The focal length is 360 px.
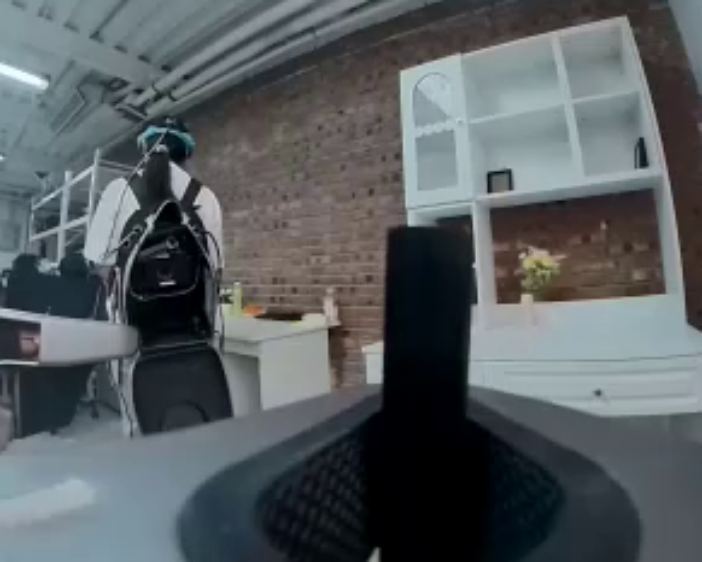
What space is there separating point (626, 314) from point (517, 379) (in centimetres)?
67.5

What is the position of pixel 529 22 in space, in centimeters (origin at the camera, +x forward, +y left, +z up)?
(135.3, -85.5, 125.4)

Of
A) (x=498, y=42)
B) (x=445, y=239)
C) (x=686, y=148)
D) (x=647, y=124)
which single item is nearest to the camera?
(x=445, y=239)

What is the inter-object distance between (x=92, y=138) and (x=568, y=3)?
4629 millimetres

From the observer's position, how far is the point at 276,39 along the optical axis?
1.986 m

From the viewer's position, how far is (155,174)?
1.133 meters

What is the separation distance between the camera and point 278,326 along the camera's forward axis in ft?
6.152

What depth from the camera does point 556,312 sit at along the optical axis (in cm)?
132.4

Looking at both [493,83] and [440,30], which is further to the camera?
[440,30]

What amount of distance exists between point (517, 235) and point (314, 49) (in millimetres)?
1798

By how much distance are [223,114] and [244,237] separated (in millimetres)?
1051

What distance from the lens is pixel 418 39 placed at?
1704 millimetres

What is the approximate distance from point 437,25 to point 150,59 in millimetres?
2575

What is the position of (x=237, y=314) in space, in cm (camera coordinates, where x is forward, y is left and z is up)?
(237.4, 72.2, -22.4)

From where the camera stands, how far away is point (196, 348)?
3.744 ft

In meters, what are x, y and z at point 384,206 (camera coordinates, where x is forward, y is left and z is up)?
(1.855, -0.170, 0.384)

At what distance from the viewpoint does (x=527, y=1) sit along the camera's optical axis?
1342mm

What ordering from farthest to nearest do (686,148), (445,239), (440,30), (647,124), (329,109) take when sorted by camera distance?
1. (329,109)
2. (440,30)
3. (686,148)
4. (647,124)
5. (445,239)

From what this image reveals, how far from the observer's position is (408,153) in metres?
1.423

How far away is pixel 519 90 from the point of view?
1329 mm

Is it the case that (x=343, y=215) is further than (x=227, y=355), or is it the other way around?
(x=343, y=215)

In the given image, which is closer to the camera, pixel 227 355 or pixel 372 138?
pixel 227 355

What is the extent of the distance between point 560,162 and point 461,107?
0.483 metres
